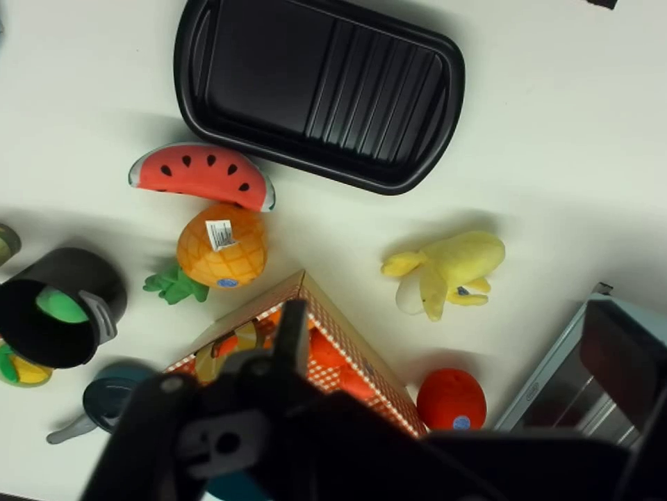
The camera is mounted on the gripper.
| more distant: point (485, 366) or the plump orange plush stuffed pineapple at (222, 261) | point (485, 366) |
| point (385, 414) or point (500, 92) in front | point (500, 92) |
| farther from lens, point (301, 53) or point (630, 384) | point (301, 53) |
| the crescent-shaped red plush watermelon at (203, 173) observed depth | 19.0 inches |
